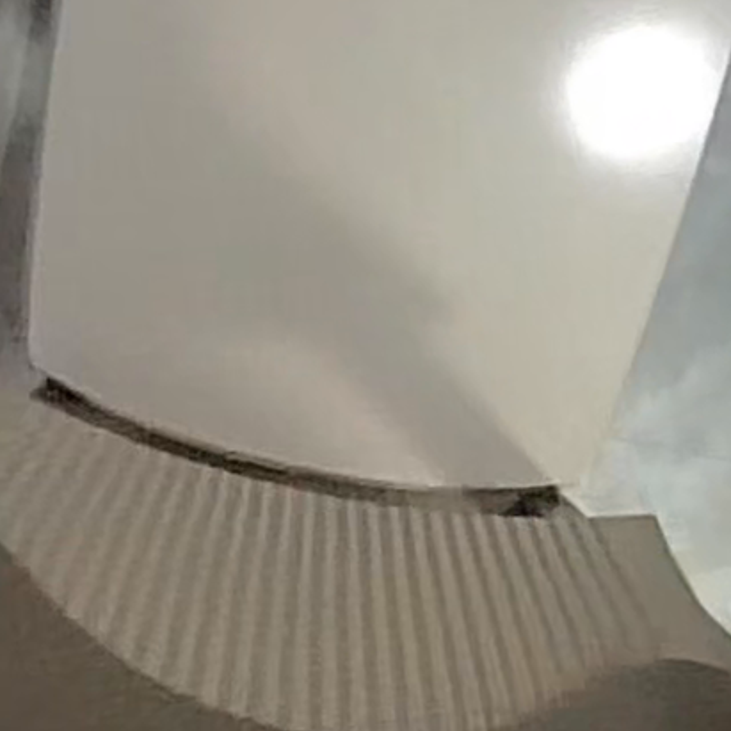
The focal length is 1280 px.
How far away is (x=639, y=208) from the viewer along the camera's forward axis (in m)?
0.757

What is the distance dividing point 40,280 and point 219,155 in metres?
0.124

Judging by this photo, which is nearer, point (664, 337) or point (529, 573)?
point (529, 573)

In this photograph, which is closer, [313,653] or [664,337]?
[313,653]

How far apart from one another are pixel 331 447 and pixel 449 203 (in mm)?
161

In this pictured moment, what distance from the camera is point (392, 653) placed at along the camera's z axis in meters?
0.626

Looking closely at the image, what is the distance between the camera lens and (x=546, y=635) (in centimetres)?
65.3

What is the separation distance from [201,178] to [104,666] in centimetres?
36.5

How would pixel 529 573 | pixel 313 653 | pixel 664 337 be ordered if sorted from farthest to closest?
1. pixel 664 337
2. pixel 529 573
3. pixel 313 653

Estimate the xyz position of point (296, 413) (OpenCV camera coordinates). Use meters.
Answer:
(-0.041, 0.028, 0.762)

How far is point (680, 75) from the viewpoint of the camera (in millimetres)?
749

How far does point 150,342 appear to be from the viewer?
2.431 ft

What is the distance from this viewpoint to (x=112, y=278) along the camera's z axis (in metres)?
0.735

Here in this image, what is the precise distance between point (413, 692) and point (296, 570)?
0.121 m

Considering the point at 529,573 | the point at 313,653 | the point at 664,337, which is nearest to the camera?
the point at 313,653

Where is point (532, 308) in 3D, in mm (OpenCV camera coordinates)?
(101, -35, 768)

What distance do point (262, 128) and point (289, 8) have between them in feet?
0.239

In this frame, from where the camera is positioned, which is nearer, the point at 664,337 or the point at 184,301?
the point at 184,301

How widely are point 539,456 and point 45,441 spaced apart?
0.994 feet

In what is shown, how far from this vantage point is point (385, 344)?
2.515 feet

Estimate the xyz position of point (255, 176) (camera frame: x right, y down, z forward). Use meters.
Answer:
(-0.065, -0.112, 0.750)

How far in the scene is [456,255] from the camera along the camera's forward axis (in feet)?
2.508

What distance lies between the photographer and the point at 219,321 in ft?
2.466
